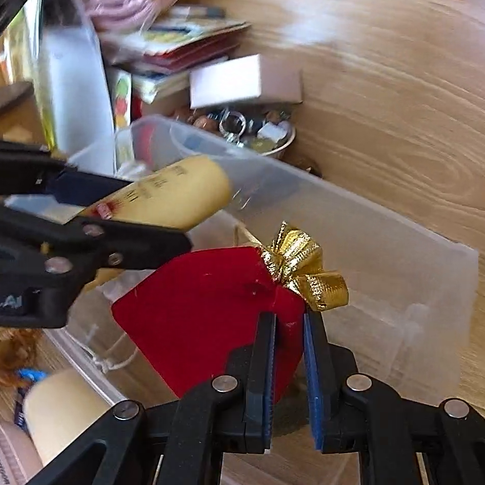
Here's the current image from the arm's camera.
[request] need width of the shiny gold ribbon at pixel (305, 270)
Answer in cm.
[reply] I'd estimate 1.9 cm.
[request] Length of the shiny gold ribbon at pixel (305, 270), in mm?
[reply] Probably 39 mm.
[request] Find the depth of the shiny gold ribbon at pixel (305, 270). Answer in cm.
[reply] It's 12.4 cm away.
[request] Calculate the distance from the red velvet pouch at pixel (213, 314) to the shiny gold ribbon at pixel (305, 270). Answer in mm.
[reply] Approximately 41 mm.
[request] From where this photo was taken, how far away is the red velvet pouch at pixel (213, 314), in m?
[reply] Roughly 0.123 m from the viewpoint.
